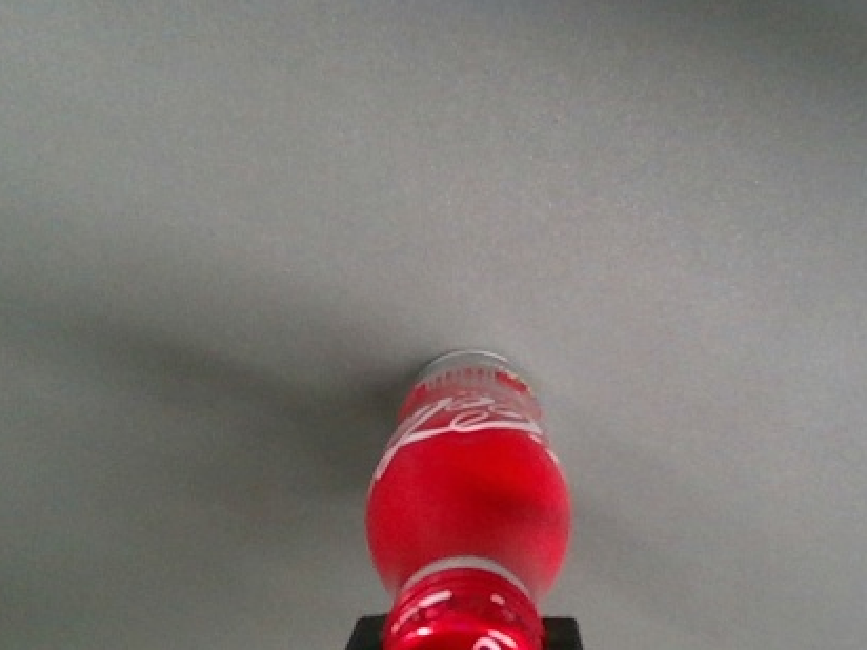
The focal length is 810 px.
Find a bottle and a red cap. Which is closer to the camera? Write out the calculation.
Bottle: at (468, 497), depth ≈ 17.0 cm
Red cap: at (464, 640), depth ≈ 12.3 cm
Comparison: 12.3 < 17.0
Closer to the camera: red cap
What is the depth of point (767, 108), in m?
0.29
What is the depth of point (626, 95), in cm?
28.5
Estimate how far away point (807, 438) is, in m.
0.32
